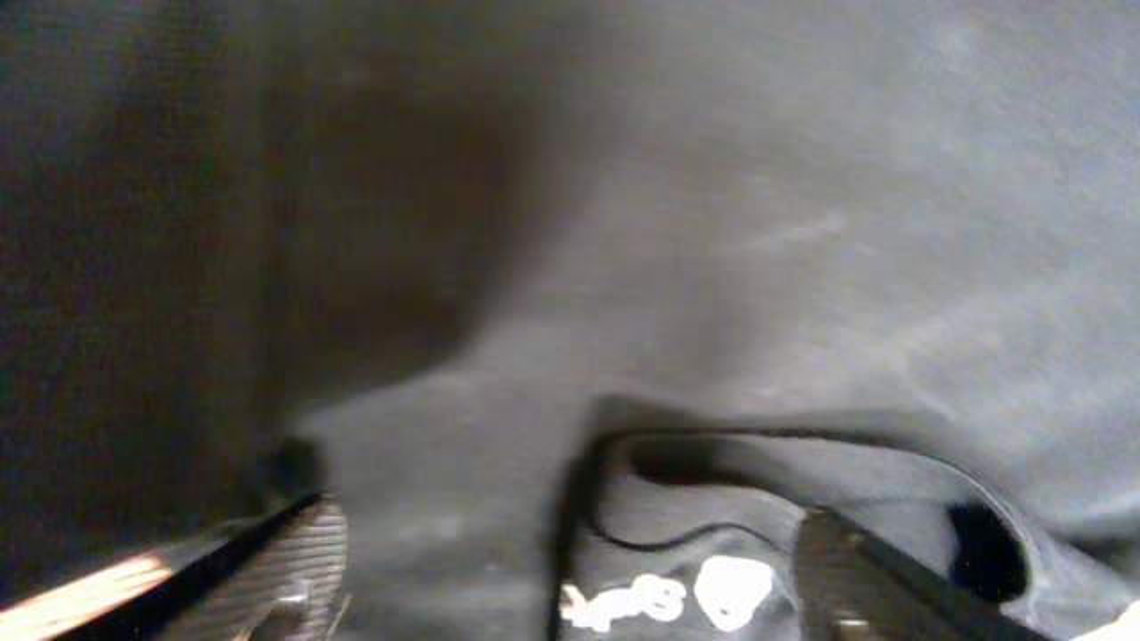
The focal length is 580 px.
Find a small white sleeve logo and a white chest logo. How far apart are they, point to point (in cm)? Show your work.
Small white sleeve logo: pixel (734, 579), depth ≈ 13.4 cm
White chest logo: pixel (651, 597), depth ≈ 13.1 cm
Offset across the image ≈ 2.0 cm
Depth offset = 13.4 − 13.1 = 0.3 cm
Straight-line distance = √(offset across the image² + depth offset²) = √(2.0² + 0.3²) = 2.0 cm
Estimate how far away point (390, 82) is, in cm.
8.3
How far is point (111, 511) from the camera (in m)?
0.102
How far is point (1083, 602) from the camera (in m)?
0.154
